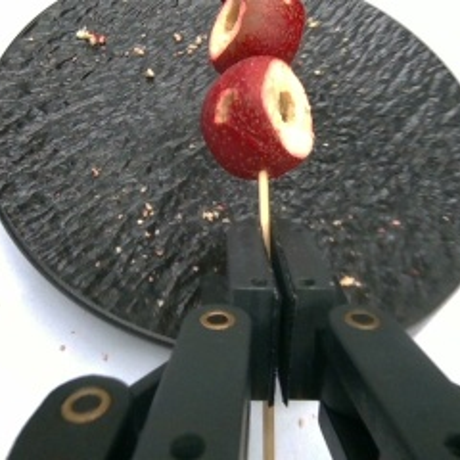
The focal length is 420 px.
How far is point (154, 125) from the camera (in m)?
0.177
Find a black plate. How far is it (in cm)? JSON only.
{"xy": [119, 204], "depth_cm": 15.2}
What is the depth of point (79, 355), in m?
0.138
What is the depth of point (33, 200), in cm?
14.1
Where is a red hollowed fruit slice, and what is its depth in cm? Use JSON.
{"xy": [257, 119], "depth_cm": 8.4}
